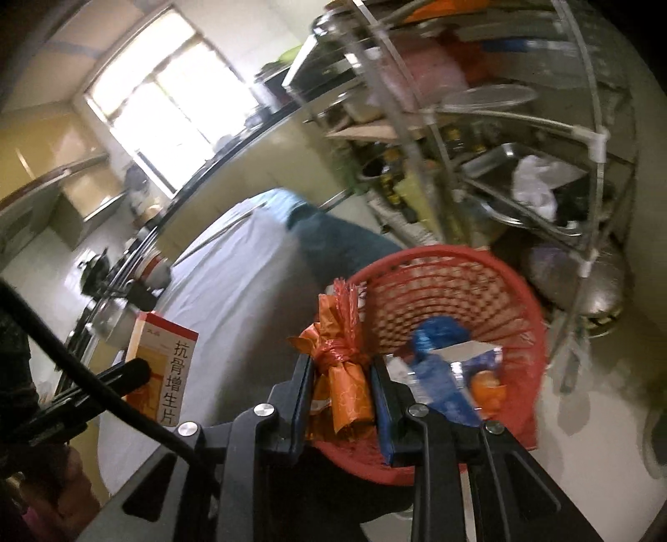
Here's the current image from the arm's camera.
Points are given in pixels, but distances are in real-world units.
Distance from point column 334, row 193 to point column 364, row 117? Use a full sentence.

The distance separating point column 364, row 117 and point column 334, row 193 is roughly 1.07 metres.

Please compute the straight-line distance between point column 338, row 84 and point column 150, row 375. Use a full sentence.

The distance of point column 338, row 84 from point column 150, row 375 is about 1.80 metres.

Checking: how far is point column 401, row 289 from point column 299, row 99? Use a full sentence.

The distance from point column 401, row 289 to point column 299, row 99 is 0.97 metres.

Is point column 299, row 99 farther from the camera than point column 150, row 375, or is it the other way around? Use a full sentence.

For point column 299, row 99 versus point column 150, row 375, the deeper object is point column 299, row 99.

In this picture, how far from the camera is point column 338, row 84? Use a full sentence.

The picture puts point column 338, row 84 at a depth of 1.25 metres.

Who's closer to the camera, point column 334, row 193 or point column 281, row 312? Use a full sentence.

Of point column 334, row 193 and point column 281, row 312, the camera is closer to point column 281, row 312.

